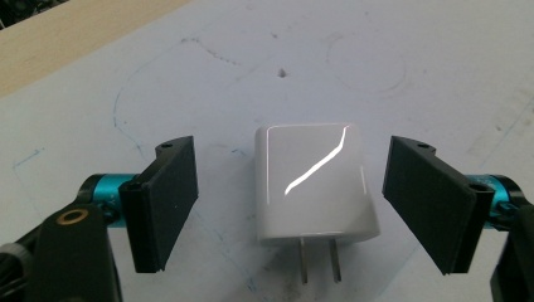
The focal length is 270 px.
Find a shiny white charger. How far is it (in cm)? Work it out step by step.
Position in the image: (315, 183)
Edges: (256, 205), (371, 200)
Span in pixels = sqrt((371 - 256)**2 + (205 - 200)**2) = 115 px
Actual span ~ 4.6 cm
Depth = focal length * actual span / span in pixels = 270 * 4.6 / 115 = 10.8 cm
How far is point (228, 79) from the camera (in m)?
0.165
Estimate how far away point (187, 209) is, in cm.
9.1
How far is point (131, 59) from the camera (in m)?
0.170
